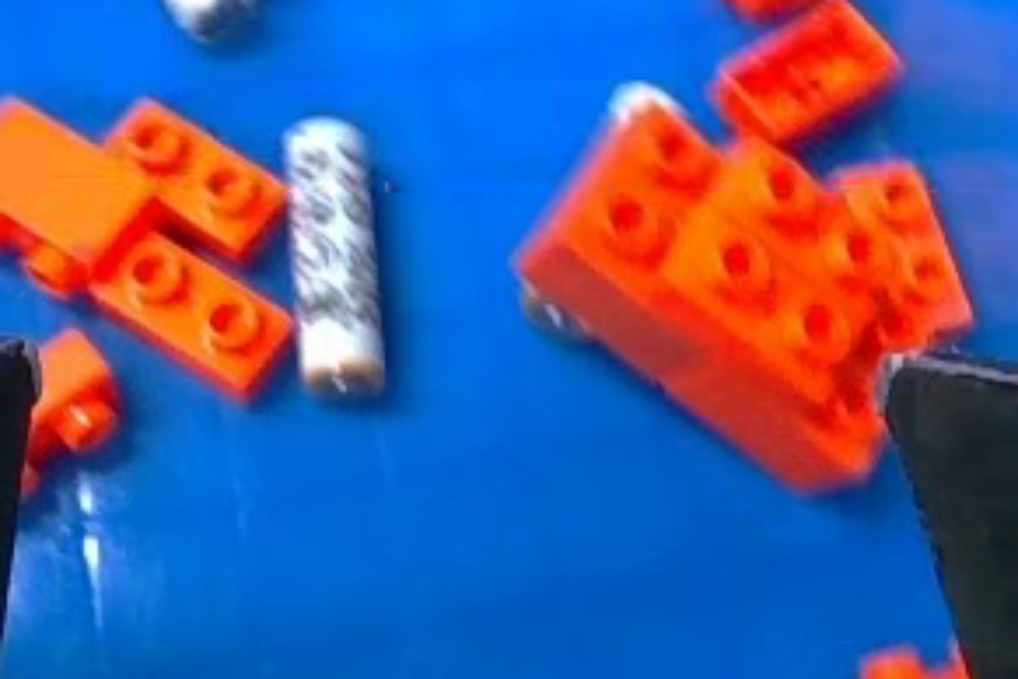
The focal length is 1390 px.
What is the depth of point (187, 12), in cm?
24.7
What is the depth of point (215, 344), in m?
0.222
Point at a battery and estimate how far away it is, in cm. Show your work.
Position in the image: (327, 152)
Edge pixels: (324, 119), (344, 398)
Size in pixels = √((344 − 324)² + (398 − 119)²) = 280 px
Physical size ≈ 4.9 cm
Depth = focal length × physical size / size in pixels = 1390 × 4.9 / 280 = 24.3 cm
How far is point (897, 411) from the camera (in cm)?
9.9
